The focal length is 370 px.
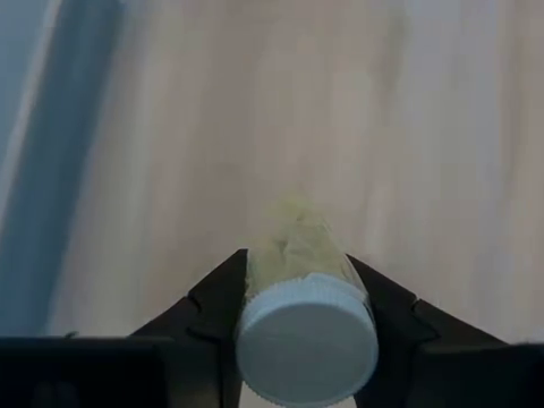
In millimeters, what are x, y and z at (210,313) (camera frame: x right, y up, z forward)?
(-11, -20, 67)

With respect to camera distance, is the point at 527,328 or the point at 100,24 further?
the point at 100,24

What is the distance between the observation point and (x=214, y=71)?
0.163 m

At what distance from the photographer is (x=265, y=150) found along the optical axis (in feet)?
0.516

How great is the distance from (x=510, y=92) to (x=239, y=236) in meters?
0.128

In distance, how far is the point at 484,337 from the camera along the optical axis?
0.202ft

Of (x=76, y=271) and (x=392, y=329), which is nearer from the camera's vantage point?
(x=392, y=329)

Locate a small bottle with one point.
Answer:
[307,339]

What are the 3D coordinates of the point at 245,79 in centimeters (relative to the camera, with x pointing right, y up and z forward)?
(-1.2, 5.5, 16.1)

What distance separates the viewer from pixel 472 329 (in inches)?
2.51

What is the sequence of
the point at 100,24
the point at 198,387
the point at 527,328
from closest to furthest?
the point at 198,387 → the point at 527,328 → the point at 100,24

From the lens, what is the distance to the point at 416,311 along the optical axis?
0.069 meters

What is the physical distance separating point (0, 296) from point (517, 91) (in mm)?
235

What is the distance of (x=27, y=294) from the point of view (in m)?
0.152

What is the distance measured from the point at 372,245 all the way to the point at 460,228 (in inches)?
1.43

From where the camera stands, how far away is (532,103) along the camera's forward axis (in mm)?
154

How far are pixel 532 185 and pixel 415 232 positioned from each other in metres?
0.051

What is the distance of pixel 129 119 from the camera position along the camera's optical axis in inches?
6.36
